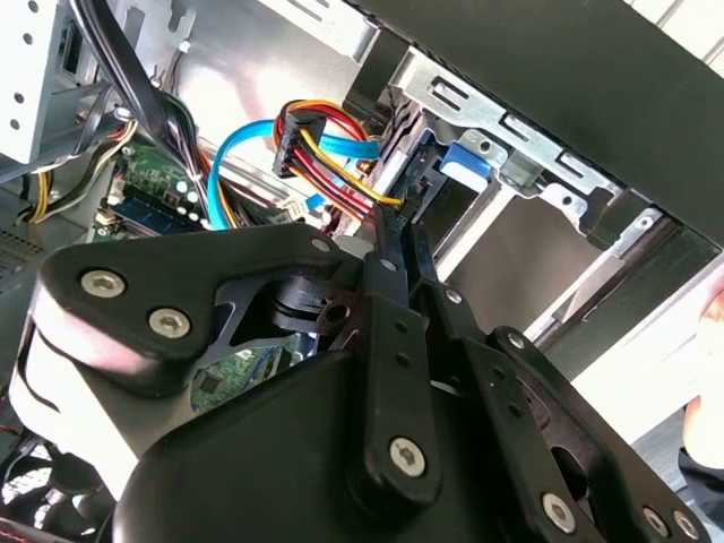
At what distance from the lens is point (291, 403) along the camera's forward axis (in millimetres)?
73

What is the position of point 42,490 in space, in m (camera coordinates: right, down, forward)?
(-0.231, 0.161, 0.322)

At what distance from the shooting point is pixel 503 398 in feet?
0.283

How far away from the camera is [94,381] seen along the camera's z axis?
6.8cm

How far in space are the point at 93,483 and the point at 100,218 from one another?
7.80 inches

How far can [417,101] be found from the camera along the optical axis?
13.3 centimetres

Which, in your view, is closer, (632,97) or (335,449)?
(335,449)

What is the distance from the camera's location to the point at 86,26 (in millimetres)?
167

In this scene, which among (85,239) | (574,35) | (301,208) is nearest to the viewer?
(574,35)

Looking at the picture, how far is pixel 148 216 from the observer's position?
0.310 metres

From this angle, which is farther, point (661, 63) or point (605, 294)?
point (605, 294)

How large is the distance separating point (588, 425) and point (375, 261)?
6.5 centimetres

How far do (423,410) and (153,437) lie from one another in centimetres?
4.2

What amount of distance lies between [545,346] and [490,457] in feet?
0.351

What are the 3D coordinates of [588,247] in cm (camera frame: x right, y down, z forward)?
(8.9, -0.8, 17.4)

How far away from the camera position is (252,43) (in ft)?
0.930

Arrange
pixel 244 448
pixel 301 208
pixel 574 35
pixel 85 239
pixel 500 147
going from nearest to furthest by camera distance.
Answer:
pixel 244 448
pixel 574 35
pixel 500 147
pixel 301 208
pixel 85 239

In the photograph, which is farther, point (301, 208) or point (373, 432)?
point (301, 208)

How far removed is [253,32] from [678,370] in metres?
0.431

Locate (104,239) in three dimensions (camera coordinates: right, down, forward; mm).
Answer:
(-200, -23, 347)

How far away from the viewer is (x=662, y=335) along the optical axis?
0.369m

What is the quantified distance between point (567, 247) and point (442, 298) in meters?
0.108

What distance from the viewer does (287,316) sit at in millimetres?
113
